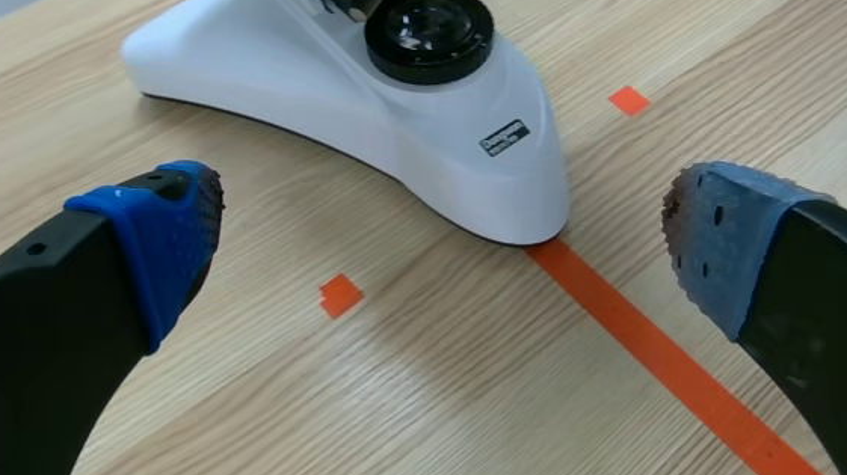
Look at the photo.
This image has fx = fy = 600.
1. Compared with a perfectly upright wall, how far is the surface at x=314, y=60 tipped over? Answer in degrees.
64
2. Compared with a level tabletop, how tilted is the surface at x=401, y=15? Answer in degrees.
5
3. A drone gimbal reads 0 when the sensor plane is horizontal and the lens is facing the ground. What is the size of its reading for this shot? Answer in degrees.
32
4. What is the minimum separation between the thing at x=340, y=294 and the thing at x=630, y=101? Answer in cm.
19.6
